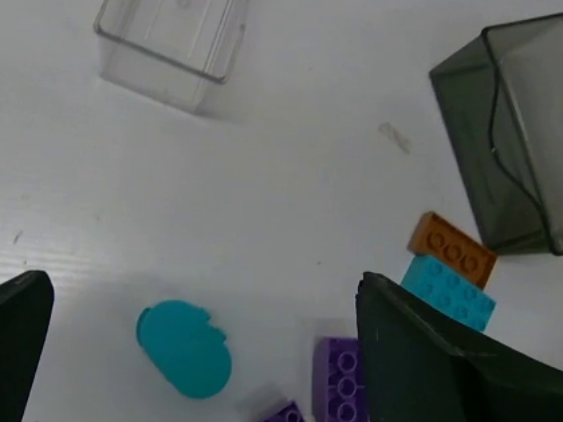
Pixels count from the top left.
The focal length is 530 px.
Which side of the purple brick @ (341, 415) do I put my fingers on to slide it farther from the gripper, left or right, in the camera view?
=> left
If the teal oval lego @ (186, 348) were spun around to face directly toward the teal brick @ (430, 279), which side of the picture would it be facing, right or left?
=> right
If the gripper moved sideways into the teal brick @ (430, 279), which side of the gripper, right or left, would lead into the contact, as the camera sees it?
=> right
